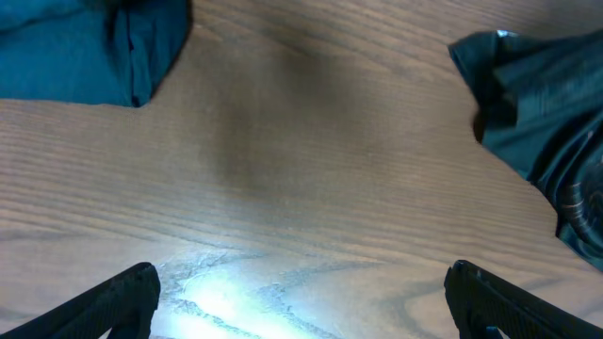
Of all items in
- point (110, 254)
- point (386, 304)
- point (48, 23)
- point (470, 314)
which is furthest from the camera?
point (386, 304)

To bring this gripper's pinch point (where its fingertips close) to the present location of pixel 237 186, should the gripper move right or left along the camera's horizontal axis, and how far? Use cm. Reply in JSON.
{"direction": "left", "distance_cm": 5.6}

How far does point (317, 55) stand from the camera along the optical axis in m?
0.286

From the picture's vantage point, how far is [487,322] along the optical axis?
0.257 feet

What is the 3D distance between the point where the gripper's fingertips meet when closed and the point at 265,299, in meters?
0.185

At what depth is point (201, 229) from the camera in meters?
0.256

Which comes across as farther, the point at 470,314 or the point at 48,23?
the point at 48,23

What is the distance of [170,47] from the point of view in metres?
0.244

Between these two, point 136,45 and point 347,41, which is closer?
point 136,45

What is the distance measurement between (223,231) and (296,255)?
6.6 cm

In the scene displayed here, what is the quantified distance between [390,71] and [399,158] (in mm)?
86

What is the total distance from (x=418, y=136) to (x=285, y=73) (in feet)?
0.462

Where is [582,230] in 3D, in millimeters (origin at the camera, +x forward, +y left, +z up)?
(308, -284, -61)

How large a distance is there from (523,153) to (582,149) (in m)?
0.062

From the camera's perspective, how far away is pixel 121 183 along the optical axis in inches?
9.79

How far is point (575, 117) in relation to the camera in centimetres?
30.4

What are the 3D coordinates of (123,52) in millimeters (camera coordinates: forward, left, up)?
(220, 131, 85)

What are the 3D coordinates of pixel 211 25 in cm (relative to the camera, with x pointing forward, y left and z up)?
(27.1, 8.3, 12.9)

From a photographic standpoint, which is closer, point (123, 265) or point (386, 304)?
point (123, 265)

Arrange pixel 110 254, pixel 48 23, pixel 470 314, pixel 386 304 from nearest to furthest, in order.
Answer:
pixel 470 314 < pixel 48 23 < pixel 110 254 < pixel 386 304

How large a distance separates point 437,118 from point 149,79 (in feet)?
0.853

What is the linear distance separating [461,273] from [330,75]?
23.1cm

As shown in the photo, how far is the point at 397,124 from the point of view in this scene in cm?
29.3

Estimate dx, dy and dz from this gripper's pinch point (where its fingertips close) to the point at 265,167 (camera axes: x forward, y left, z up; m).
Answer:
(0.174, 0.033, 0.036)

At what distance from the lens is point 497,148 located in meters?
0.308

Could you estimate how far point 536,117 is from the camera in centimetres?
28.8

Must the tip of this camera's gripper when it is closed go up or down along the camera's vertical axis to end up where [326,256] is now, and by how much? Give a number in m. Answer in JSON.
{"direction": "down", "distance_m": 0.043}
